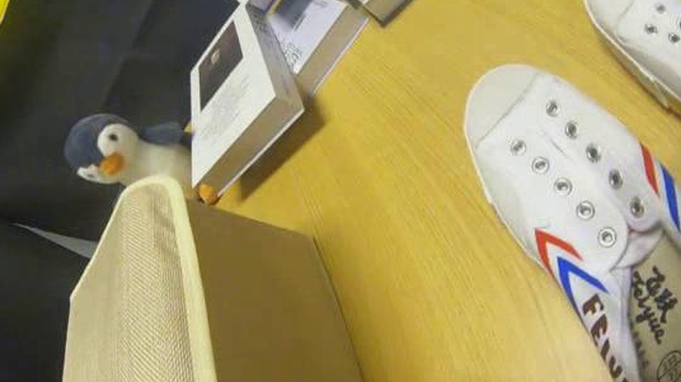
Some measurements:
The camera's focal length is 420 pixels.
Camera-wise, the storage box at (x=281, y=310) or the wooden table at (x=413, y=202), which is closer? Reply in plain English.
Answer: In this photo, of the storage box at (x=281, y=310) and the wooden table at (x=413, y=202), the one closer to the camera is the storage box.
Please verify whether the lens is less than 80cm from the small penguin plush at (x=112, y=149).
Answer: yep
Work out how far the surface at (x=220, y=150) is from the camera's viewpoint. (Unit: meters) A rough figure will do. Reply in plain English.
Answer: Seen from the camera, the surface at (x=220, y=150) lies at a depth of 0.43m.
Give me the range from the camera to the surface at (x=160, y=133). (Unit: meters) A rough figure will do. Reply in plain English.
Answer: The camera is separated from the surface at (x=160, y=133) by 0.51m.
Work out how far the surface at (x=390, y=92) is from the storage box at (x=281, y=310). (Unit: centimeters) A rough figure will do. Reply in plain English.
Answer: The surface at (x=390, y=92) and the storage box at (x=281, y=310) are 24cm apart.
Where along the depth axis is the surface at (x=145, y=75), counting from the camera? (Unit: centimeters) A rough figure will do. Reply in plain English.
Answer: The surface at (x=145, y=75) is at a depth of 76cm.
